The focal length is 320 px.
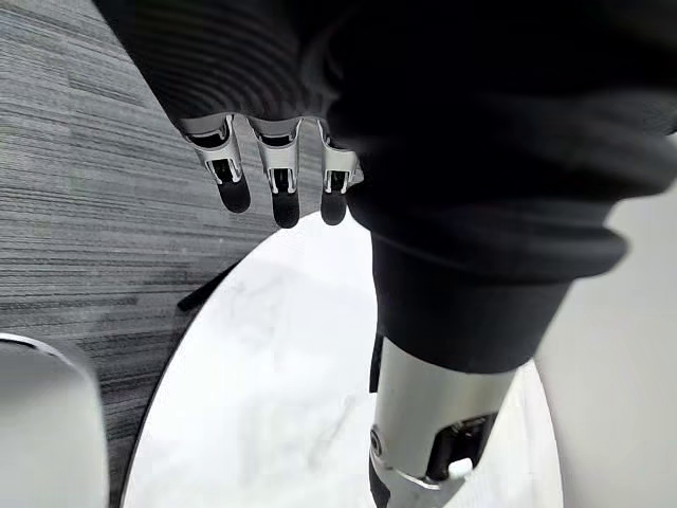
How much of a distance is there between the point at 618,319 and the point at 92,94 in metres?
1.116

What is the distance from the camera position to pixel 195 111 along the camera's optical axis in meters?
0.087

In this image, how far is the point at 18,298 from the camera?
0.496 m

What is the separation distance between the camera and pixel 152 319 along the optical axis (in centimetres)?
60.0

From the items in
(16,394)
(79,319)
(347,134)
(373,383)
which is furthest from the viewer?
(79,319)

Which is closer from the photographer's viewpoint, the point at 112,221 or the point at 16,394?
the point at 16,394

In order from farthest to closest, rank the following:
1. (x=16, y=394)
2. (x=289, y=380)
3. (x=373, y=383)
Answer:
(x=289, y=380), (x=16, y=394), (x=373, y=383)

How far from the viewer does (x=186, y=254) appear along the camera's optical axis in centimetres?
66.6

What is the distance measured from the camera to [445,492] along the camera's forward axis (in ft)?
0.265

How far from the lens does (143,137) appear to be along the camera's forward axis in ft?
2.198

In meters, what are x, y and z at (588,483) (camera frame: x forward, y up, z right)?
(0.649, -0.447, 0.496)

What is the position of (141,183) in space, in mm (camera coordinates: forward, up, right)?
(645, 161, -411)

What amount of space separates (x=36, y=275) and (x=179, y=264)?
0.211m

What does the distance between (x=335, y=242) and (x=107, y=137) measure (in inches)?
21.95

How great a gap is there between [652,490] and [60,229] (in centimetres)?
114.8

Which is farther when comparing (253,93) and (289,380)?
(289,380)

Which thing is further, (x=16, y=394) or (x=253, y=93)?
(x=16, y=394)

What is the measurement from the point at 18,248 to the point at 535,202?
719mm

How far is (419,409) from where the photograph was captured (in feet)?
0.235

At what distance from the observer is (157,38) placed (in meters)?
0.061

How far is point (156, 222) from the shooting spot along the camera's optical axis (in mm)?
643

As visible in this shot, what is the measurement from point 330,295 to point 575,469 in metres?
0.700

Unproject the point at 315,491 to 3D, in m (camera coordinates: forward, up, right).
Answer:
(0.309, -0.219, -0.029)
